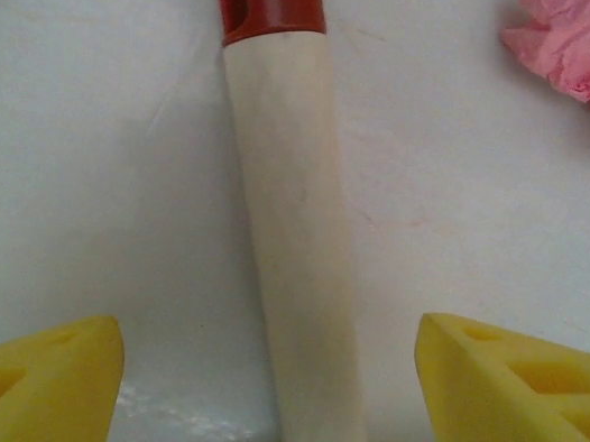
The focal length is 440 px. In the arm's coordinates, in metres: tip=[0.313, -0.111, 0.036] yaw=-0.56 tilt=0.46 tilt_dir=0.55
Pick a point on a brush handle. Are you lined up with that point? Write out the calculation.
Brush handle: at (289, 241)
Where the gripper would land: (258, 316)
Error right in the picture ≈ 0.006 m
Error up in the picture ≈ 0.019 m
Picture right, in the arm's axes = (cos(yaw), sin(yaw)) = (cos(-0.56), sin(-0.56)) = (0.847, -0.531)
Picture up, in the arm's axes = (-sin(yaw), cos(yaw)) = (0.531, 0.847)
Move = error right * picture right + error up * picture up = 0.006 * (0.847, -0.531) + 0.019 * (0.531, 0.847) = (0.015, 0.013) m
Goal = tip + move = (0.313, -0.111) + (0.015, 0.013) = (0.328, -0.098) m
Distance to move = sqrt(0.015^2 + 0.013^2) = 0.01985 m
Lined up (within 0.02 m)? 0.01985 < 0.02, so yes
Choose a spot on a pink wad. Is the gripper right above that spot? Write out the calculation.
Pink wad: at (575, 43)
Where the gripper would land: (258, 316)
Error right in the picture ≈ 0.076 m
Error up in the picture ≈ 0.064 m
Picture right, in the arm's axes = (cos(yaw), sin(yaw)) = (cos(-0.56), sin(-0.56)) = (0.847, -0.531)
Picture up, in the arm's axes = (-sin(yaw), cos(yaw)) = (0.531, 0.847)
Move = error right * picture right + error up * picture up = 0.076 * (0.847, -0.531) + 0.064 * (0.531, 0.847) = (0.098, 0.014) m
Goal = tip + move = (0.313, -0.111) + (0.098, 0.014) = (0.411, -0.097) m
Distance to move = sqrt(0.098^2 + 0.014^2) = 0.099 m
Lined up (within 0.02 m)? 0.099 >= 0.02, so no
